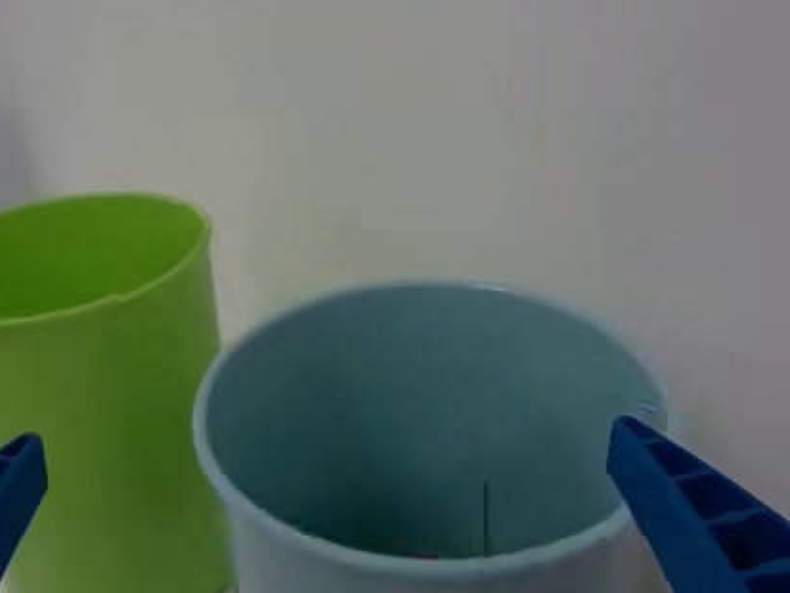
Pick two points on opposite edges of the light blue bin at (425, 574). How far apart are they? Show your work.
Real size ≈ 12.6 cm
Edge pixels: (236, 563), (639, 563)
Size in pixels = 639 - 236 = 403 px
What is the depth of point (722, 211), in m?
0.30
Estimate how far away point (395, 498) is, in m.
0.38
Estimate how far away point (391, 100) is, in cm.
43.2
